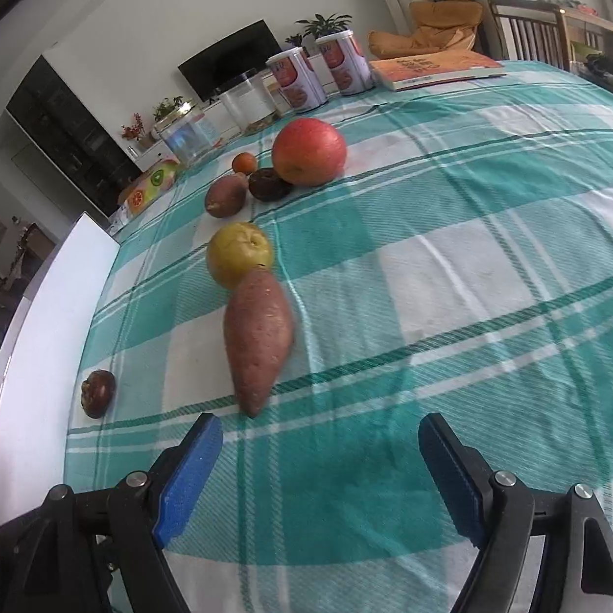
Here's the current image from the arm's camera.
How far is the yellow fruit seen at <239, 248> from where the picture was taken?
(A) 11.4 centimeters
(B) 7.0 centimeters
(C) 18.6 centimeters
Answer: C
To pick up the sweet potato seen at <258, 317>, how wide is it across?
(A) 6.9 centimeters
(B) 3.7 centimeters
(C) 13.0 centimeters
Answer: B
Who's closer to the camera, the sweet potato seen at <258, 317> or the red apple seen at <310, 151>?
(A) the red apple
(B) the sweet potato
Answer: B
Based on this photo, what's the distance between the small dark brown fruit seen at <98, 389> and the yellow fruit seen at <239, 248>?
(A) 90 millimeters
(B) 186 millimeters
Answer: B
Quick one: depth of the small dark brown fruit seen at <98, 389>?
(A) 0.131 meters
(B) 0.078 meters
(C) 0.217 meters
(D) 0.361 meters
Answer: C
